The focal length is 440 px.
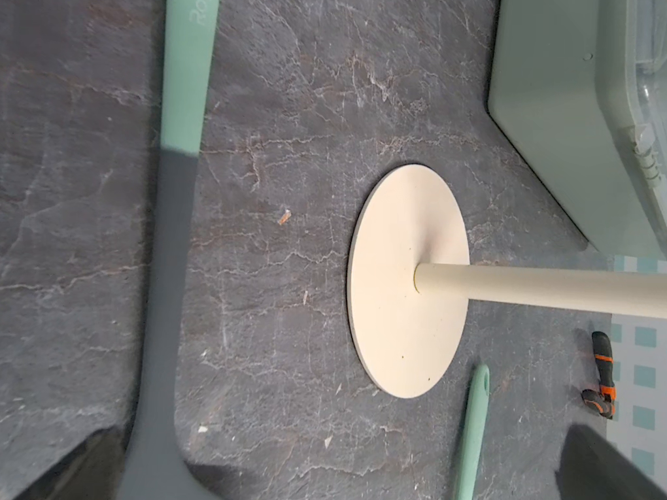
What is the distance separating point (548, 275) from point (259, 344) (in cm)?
14.9

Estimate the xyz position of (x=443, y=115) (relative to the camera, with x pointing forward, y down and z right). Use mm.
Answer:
(320, -95, 82)

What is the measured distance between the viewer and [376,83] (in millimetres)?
261

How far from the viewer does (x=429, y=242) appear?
300 mm

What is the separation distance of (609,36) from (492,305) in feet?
0.70

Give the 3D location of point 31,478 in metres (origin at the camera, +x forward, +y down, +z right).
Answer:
(0.141, 0.064, -0.092)

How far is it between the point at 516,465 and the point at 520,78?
1.082 feet

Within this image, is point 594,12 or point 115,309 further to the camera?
point 594,12

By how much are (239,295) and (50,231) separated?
0.08 meters

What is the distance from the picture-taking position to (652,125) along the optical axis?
30.4cm

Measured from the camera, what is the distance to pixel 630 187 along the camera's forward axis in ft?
1.27

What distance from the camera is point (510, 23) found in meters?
0.36

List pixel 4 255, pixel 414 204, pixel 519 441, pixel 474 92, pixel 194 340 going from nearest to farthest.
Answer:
1. pixel 4 255
2. pixel 194 340
3. pixel 414 204
4. pixel 474 92
5. pixel 519 441

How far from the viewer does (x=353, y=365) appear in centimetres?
25.2

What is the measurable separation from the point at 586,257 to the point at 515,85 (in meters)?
0.37

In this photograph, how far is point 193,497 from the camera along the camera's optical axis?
176 mm

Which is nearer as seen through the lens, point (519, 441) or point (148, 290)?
point (148, 290)

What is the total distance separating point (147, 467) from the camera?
0.534 ft

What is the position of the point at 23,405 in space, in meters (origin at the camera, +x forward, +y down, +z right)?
(0.139, 0.043, -0.094)

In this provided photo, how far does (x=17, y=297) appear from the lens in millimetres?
136

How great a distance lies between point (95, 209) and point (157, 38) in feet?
0.21

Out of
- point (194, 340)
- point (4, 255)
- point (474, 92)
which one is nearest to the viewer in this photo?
point (4, 255)

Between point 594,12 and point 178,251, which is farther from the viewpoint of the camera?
point 594,12
